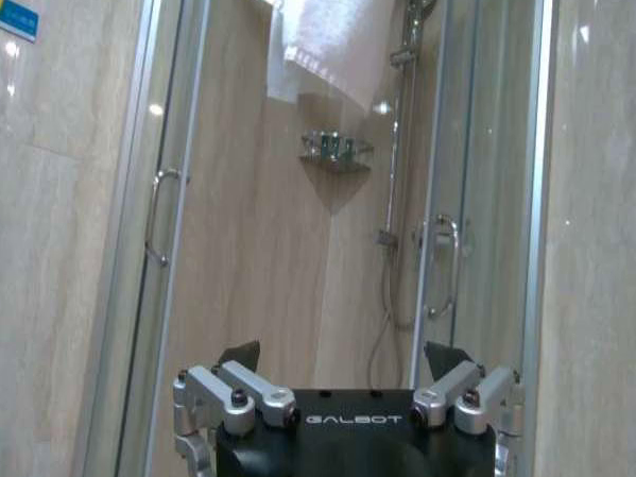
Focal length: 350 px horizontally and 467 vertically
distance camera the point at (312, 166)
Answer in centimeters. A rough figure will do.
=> 149 cm
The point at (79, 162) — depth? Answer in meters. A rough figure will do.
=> 0.99 m
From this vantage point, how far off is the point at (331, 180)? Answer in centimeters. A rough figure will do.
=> 155 cm
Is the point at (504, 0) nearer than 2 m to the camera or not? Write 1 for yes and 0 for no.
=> 1
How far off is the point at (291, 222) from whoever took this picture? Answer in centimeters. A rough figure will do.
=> 143 cm
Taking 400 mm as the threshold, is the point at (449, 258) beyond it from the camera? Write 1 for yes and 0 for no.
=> 1
